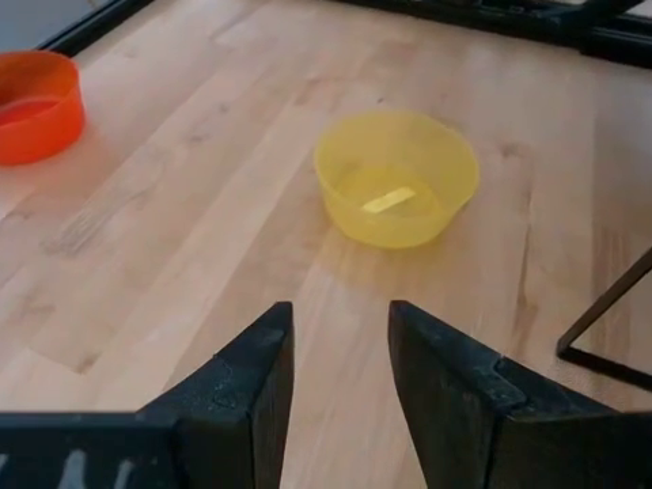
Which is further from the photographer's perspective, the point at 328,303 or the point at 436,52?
the point at 436,52

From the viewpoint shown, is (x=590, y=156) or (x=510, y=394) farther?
(x=590, y=156)

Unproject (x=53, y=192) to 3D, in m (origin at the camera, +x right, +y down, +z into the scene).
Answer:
(-0.220, -0.042, 0.341)

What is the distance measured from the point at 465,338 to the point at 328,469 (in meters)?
0.18

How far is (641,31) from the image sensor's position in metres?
0.52

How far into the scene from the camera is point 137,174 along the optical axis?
0.36 metres

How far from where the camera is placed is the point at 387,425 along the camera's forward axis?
24.7 cm

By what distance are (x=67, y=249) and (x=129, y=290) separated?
0.209 ft

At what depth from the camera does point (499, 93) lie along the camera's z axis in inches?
18.11

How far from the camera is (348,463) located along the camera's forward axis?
0.764 ft

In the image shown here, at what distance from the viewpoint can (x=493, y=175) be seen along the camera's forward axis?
0.38m

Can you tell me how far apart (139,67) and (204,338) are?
1.105 ft

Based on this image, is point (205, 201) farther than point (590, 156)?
No

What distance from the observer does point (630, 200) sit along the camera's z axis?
37.2 cm

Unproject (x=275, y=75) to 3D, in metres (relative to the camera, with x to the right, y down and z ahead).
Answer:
(-0.054, -0.178, 0.462)

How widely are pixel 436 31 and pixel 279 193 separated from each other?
32.8 cm

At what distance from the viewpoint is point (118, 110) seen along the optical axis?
0.41m

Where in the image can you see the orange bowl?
(8, 103)

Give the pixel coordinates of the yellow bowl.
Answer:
(394,178)
